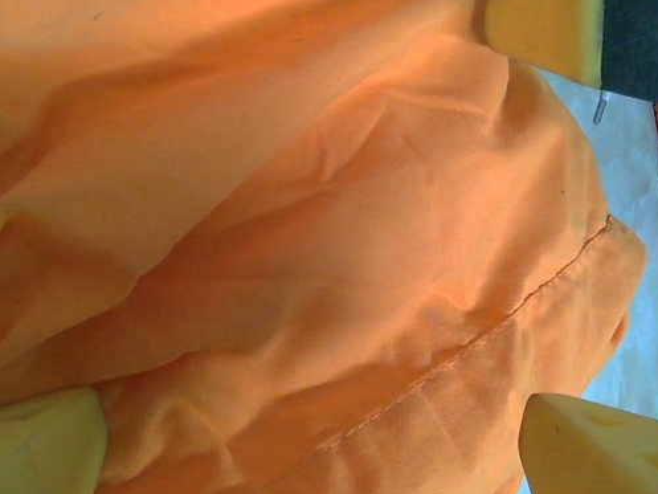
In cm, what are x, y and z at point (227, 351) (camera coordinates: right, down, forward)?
(-2.0, 2.1, 10.4)

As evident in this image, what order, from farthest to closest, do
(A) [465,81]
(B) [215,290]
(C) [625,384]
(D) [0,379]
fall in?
(C) [625,384] → (A) [465,81] → (B) [215,290] → (D) [0,379]

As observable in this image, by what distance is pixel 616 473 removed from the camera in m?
0.070

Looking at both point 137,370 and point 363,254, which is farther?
point 363,254

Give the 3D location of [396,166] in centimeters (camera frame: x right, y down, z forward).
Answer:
(1.8, -2.1, 13.6)

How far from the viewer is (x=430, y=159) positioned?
142 mm

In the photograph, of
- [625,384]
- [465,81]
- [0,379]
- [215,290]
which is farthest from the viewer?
[625,384]

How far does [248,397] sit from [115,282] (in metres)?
0.035

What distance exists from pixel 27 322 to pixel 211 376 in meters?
0.034

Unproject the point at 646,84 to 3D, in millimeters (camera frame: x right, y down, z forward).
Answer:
(80, -41, 132)

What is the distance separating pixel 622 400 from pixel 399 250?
0.253 m

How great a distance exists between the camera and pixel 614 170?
317 mm

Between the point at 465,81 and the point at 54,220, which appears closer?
the point at 54,220

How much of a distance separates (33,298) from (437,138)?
107mm

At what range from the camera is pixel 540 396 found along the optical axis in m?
0.090

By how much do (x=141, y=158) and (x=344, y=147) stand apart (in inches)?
2.16

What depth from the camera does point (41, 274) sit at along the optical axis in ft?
0.290

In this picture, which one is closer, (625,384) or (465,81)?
(465,81)

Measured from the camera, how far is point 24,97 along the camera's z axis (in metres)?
0.089

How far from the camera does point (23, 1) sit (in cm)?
8.5

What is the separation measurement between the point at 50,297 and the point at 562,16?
0.137 metres

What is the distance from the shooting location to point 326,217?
0.401ft

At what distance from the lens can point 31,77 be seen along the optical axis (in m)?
0.090
